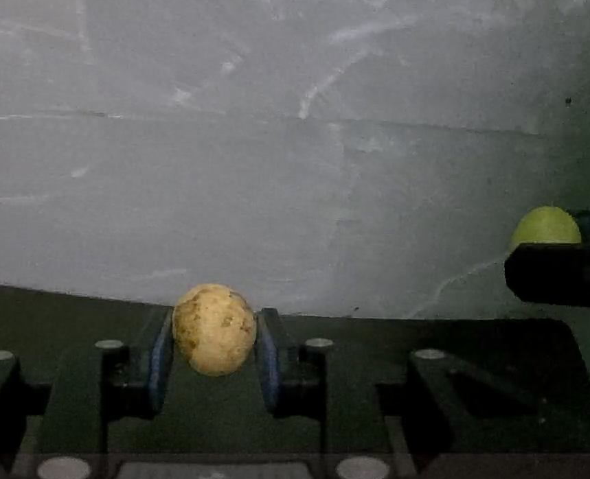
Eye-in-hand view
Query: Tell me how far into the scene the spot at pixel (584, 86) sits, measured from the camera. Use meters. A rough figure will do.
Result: 0.23
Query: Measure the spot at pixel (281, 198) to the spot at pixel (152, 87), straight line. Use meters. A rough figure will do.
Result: 0.09
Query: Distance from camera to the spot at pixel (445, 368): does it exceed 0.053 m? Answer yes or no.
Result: yes
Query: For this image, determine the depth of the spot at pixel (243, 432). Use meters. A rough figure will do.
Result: 0.26
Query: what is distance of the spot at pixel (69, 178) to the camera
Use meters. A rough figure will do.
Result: 0.27
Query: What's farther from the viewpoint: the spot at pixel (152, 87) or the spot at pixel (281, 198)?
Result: spot at pixel (281, 198)
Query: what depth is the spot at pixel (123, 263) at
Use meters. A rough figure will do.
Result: 0.31
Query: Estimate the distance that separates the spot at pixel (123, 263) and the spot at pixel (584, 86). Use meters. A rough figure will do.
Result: 0.30
